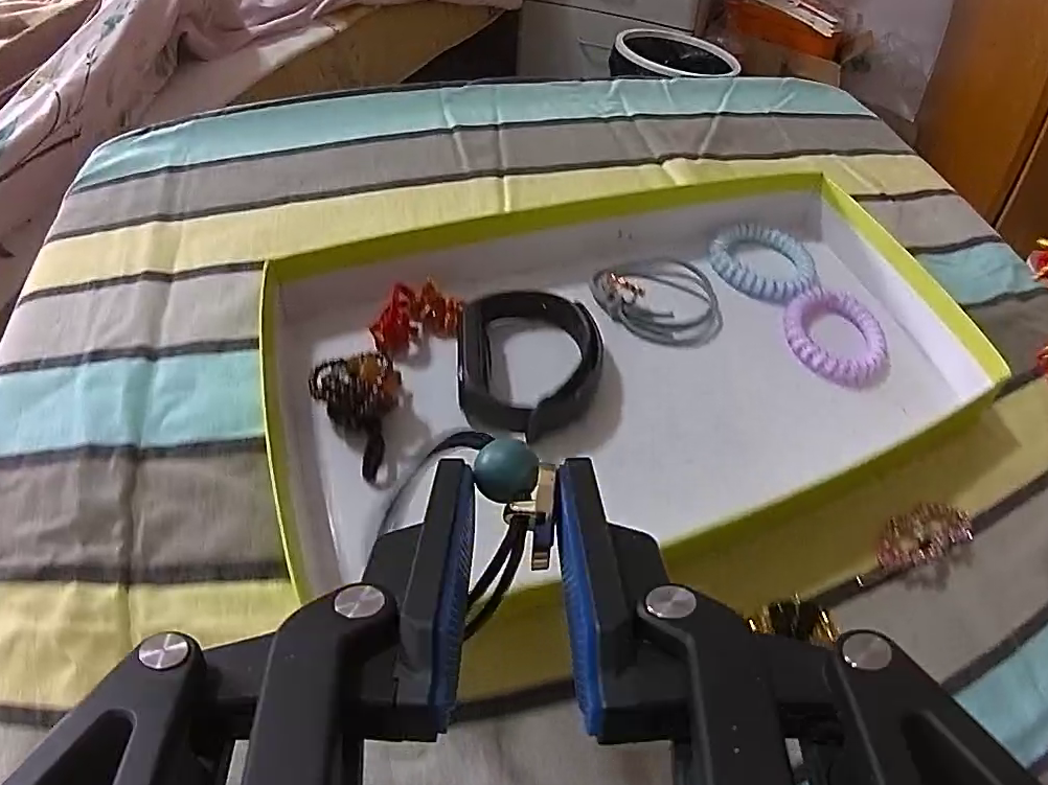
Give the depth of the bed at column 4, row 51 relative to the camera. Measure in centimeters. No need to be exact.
I'd say 61 cm.

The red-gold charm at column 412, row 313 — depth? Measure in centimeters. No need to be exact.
The red-gold charm at column 412, row 313 sits about 25 cm away.

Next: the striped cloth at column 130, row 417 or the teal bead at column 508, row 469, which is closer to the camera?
That would be the teal bead.

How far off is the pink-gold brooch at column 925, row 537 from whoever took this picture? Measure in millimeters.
That's 195 mm.

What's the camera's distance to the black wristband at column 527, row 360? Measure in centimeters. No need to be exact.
Estimated at 25 cm.

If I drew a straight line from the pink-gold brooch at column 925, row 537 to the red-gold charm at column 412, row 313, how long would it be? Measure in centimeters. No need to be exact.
roughly 22 cm

